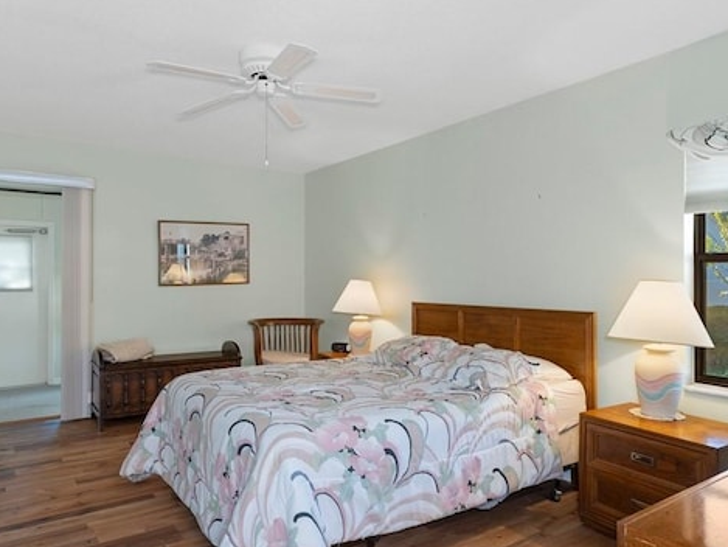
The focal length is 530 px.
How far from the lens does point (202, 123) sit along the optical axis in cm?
414

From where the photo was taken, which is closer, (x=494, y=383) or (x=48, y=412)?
(x=494, y=383)

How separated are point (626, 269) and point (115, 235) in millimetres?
4267

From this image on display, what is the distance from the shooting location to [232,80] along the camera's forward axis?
2.66m

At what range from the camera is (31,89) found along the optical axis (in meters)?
3.37

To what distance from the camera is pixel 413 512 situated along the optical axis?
2.38 metres

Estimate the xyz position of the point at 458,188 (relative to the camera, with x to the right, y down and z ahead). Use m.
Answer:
(0.73, -0.65, 4.17)

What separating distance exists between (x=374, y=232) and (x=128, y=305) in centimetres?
246

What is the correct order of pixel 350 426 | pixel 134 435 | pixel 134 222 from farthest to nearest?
1. pixel 134 222
2. pixel 134 435
3. pixel 350 426

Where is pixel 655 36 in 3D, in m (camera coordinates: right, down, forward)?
(1.46, -1.18, 2.77)

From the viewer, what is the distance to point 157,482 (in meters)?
3.28

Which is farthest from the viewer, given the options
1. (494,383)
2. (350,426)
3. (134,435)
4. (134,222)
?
(134,222)

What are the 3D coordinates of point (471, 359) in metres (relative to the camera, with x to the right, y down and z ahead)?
(0.63, 0.51, 3.16)

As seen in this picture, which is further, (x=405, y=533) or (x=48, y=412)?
(x=48, y=412)

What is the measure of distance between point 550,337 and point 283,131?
262cm

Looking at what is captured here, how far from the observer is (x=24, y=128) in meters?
4.25

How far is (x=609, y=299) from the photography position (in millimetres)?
3180

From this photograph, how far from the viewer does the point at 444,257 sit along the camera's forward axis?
427 centimetres

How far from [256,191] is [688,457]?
460 cm

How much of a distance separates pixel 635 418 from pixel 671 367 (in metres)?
0.31

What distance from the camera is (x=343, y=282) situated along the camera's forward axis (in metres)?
5.45

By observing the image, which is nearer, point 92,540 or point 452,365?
point 92,540

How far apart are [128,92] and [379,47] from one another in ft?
5.66
